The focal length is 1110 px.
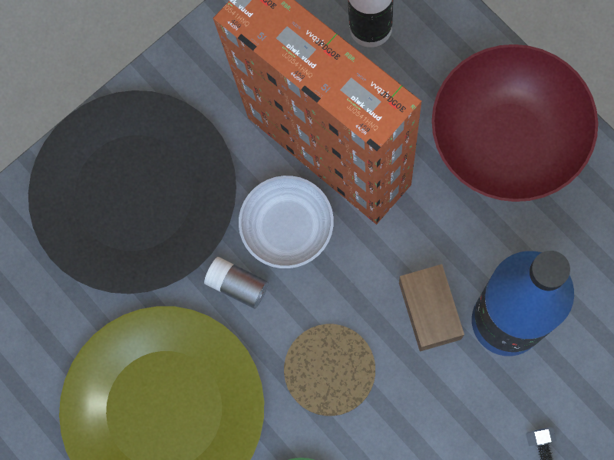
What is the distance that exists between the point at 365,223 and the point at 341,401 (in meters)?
0.194

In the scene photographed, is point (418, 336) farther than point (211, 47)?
No

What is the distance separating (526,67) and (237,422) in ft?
1.620

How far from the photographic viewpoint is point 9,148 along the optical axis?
2259mm

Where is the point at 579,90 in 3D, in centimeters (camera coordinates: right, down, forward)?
(29.2, -14.9, 119.4)

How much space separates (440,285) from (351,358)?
12.4 centimetres

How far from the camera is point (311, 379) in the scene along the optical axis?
117.8 cm

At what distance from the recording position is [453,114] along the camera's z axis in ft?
3.997

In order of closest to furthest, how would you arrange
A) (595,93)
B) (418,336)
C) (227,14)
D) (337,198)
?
(227,14)
(418,336)
(337,198)
(595,93)

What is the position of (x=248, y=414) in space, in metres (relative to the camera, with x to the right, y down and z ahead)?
(-0.061, 0.193, 1.164)

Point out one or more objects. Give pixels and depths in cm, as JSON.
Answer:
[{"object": "bowl", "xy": [514, 123], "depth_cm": 122.6}, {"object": "box", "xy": [322, 100], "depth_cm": 95.2}]

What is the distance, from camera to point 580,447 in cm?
115.0

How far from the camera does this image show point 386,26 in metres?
1.217

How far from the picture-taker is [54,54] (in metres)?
2.297

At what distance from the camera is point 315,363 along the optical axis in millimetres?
1181

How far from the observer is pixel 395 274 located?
120.1 cm

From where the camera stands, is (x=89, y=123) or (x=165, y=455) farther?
(x=89, y=123)

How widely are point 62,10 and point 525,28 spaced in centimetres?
95.3
